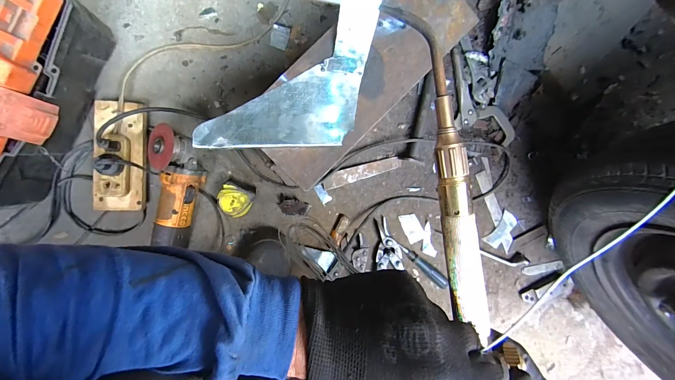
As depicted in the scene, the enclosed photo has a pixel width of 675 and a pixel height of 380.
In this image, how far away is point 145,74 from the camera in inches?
22.27

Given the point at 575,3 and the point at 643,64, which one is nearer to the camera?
the point at 575,3

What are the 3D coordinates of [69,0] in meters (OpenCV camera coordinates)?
(-0.374, -0.265, 0.412)

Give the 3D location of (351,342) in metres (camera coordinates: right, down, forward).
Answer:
(0.009, 0.100, 0.194)

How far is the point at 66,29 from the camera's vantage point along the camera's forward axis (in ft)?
1.383

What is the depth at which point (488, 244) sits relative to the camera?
27.92 inches

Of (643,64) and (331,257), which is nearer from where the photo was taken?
(331,257)

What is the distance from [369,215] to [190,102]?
43.4 centimetres

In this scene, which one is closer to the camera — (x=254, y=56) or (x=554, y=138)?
(x=254, y=56)

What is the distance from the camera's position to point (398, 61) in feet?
1.245

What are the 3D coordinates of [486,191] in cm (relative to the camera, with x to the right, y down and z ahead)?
(35.1, 0.2, 69.3)

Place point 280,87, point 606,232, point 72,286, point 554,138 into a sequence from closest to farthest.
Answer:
1. point 72,286
2. point 280,87
3. point 606,232
4. point 554,138

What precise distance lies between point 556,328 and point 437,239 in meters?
0.425

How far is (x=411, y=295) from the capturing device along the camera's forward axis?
0.206m

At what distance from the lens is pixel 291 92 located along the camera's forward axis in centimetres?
36.2

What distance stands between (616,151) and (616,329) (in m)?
0.434

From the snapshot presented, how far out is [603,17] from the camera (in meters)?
0.644

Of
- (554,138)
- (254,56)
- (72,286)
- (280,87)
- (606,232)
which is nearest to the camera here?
(72,286)

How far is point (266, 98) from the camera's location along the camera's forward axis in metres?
0.357

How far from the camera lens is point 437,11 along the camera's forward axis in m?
0.379

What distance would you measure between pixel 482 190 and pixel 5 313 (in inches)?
29.34

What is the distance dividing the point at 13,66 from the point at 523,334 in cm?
109.7

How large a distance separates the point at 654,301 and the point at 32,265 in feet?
2.531
